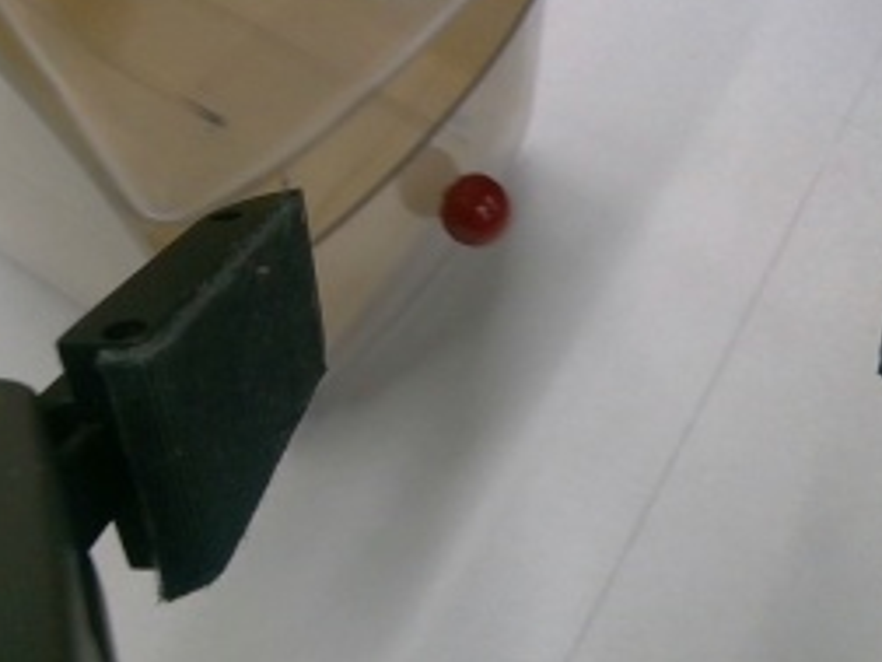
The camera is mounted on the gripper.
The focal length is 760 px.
Q1. The red bead near [477, 204]: how wide?
A1. about 1.5 cm

